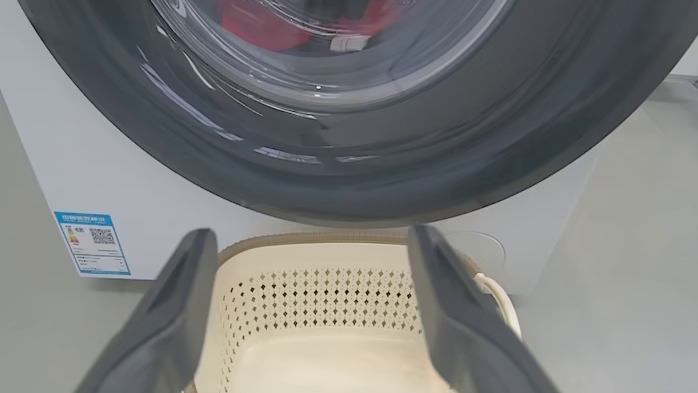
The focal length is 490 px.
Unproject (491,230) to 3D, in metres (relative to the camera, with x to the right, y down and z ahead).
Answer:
(0.160, 0.038, 0.569)

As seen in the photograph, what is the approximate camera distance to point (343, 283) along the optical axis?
0.57m

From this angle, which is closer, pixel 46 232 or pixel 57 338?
pixel 57 338

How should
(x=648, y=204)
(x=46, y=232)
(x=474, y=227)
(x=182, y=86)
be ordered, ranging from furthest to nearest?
(x=648, y=204) → (x=46, y=232) → (x=474, y=227) → (x=182, y=86)

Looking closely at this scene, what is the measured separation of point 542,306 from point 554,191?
8.71 inches

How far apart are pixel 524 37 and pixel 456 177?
0.12 metres

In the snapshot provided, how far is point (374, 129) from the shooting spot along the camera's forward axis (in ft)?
1.40

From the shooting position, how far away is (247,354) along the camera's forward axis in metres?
0.56

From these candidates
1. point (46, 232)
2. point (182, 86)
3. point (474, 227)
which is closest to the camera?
point (182, 86)

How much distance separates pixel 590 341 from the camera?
0.65 metres

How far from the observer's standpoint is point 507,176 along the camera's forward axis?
0.39 metres

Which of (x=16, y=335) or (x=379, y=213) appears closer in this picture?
(x=379, y=213)

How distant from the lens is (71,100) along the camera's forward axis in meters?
0.45

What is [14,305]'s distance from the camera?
1.952 feet

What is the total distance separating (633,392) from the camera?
1.959 ft

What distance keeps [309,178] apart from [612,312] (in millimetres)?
497

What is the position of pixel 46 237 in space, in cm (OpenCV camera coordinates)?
(-44.4, 6.1, 68.9)

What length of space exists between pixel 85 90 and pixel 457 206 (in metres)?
0.33

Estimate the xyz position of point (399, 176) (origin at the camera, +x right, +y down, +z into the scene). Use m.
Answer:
(0.043, -0.017, 0.424)

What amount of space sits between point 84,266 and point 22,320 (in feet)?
0.33

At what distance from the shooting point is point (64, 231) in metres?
0.55

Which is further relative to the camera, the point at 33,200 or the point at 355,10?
the point at 33,200

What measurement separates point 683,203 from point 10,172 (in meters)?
1.17
